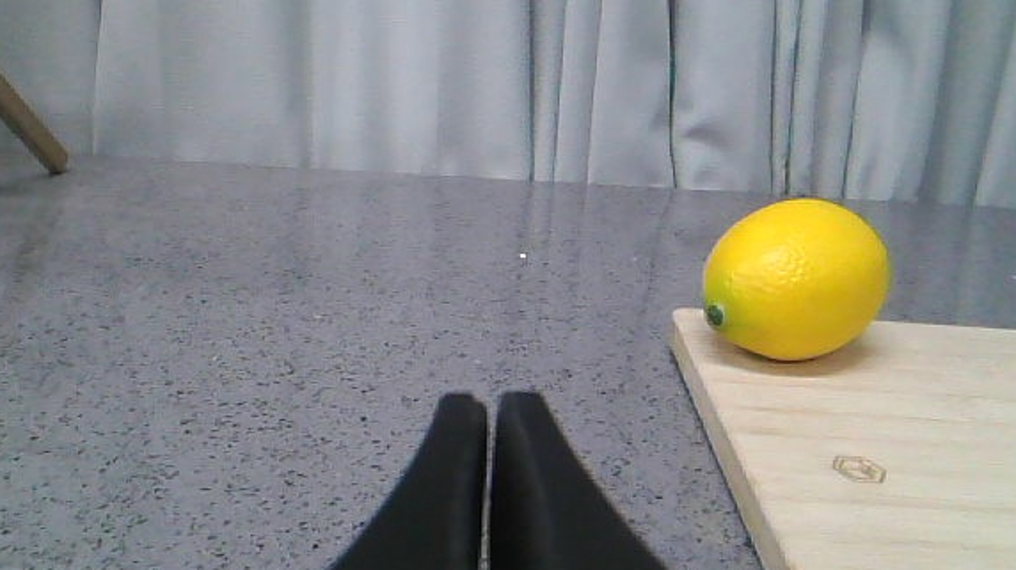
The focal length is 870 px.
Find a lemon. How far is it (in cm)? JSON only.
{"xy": [798, 276], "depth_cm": 35.0}
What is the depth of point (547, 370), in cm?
40.0
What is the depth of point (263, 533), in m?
0.28
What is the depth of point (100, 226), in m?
0.56
